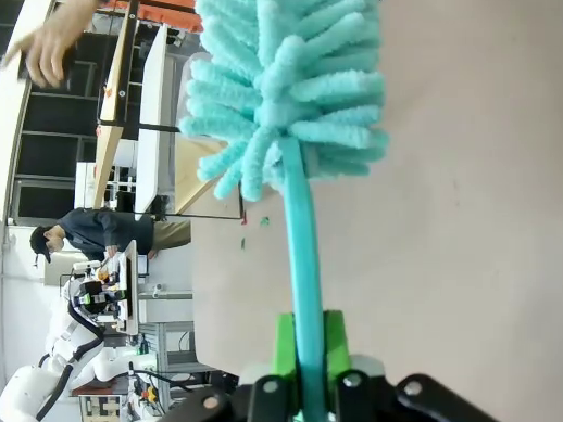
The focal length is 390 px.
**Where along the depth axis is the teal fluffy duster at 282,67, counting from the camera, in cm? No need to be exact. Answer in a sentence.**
Measured from the camera, the teal fluffy duster at 282,67 is 12 centimetres away.

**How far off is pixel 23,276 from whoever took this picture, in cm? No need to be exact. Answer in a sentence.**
The distance from the camera to pixel 23,276 is 476 centimetres.

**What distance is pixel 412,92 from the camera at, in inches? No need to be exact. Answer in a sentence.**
Measured from the camera, pixel 412,92 is 19 inches away.

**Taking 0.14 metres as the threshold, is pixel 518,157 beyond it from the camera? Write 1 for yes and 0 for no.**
1

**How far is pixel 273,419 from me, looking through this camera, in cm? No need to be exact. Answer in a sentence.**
Looking through the camera, pixel 273,419 is about 9 centimetres away.

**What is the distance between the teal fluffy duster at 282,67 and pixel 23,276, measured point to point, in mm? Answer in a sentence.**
Pixel 23,276 lies at a distance from the teal fluffy duster at 282,67 of about 6030 millimetres.

